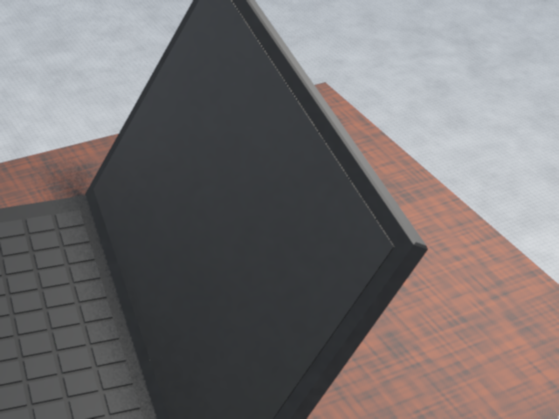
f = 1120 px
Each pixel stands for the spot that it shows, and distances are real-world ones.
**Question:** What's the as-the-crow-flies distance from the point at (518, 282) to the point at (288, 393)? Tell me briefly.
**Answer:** Straight line: 0.261 m.

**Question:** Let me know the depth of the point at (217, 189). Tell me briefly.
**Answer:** Close to 0.607 m.

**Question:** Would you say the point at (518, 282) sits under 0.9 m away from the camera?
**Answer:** Yes.

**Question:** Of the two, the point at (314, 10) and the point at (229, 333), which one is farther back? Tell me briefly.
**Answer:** The point at (314, 10) is further away.

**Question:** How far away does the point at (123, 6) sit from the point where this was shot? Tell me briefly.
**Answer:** Depth: 2.405 m.

